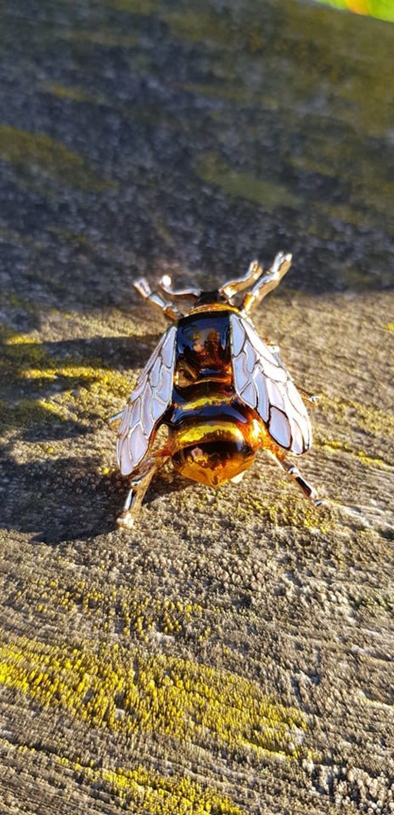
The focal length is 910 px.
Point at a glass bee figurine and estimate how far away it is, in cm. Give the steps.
Position in the image: (212, 391)
Edge pixels: (131, 526), (254, 262)
Apparent span = sqrt((254 - 131)^2 + (526 - 262)^2) = 291 px
Actual span ≈ 3.9 cm
Distance = focal length * actual span / apparent span = 910 * 3.9 / 291 = 12.2 cm
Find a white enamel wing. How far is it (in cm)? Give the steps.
Position in the image: (146, 404)
Edge pixels: (121, 473), (173, 325)
Apparent span = sqrt((173 - 121)^2 + (473 - 325)^2) = 157 px
Actual span ≈ 2.1 cm
Distance = focal length * actual span / apparent span = 910 * 2.1 / 157 = 12.2 cm
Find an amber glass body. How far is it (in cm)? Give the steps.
Position in the image: (210, 404)
Edge pixels: (201, 305), (216, 485)
Apparent span = sqrt((216 - 201)^2 + (485 - 305)^2) = 181 px
Actual span ≈ 2.4 cm
Distance = focal length * actual span / apparent span = 910 * 2.4 / 181 = 12.1 cm
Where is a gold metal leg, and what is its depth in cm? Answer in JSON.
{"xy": [139, 490], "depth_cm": 11.6}
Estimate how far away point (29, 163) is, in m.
0.147
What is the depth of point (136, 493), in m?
0.115
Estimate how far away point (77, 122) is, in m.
0.152
